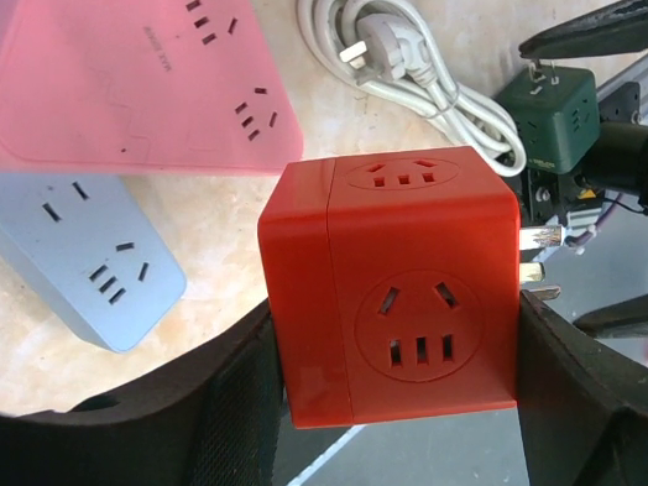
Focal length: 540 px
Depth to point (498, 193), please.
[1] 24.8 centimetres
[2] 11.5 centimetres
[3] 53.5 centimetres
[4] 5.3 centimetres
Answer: 2
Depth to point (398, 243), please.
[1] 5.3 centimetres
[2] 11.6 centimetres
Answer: 2
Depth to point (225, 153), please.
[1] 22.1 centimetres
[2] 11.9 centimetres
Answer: 1
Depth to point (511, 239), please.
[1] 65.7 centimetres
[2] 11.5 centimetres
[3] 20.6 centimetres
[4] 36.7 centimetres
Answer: 2
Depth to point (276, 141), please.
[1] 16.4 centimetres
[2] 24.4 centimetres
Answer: 2
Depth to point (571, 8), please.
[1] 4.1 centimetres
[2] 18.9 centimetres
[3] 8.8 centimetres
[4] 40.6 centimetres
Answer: 4
